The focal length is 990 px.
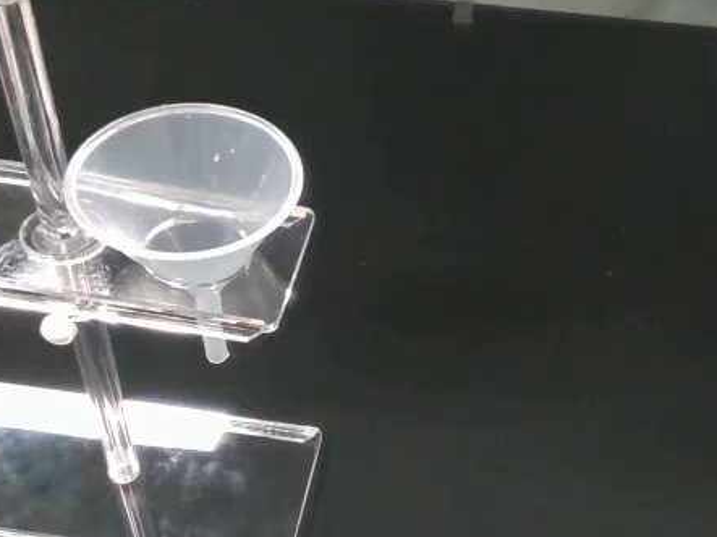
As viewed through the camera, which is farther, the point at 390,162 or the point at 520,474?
the point at 390,162

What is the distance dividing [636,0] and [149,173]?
0.941 metres

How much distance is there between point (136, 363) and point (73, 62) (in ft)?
1.116

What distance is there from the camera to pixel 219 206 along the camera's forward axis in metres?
0.420

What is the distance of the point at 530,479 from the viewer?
54.3 cm

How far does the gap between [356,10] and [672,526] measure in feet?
1.857

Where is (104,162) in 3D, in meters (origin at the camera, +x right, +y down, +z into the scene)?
(-0.101, -0.042, 0.406)

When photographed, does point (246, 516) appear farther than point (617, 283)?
No

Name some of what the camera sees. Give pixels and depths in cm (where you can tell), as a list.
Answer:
- clear upright post (34, 117)
- funnel (186, 202): 41.8 cm

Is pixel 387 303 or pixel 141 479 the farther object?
pixel 387 303

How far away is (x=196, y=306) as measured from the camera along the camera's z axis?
0.394 m

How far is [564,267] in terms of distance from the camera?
0.669m

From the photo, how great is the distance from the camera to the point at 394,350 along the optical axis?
61.2 cm

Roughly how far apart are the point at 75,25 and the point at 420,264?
1.336 feet

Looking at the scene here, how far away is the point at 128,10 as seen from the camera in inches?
35.41

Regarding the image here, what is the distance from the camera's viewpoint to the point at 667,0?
1202mm

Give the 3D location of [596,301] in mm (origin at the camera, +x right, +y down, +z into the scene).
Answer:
(158, 22, 646)

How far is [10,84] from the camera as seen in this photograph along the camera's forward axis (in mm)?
379
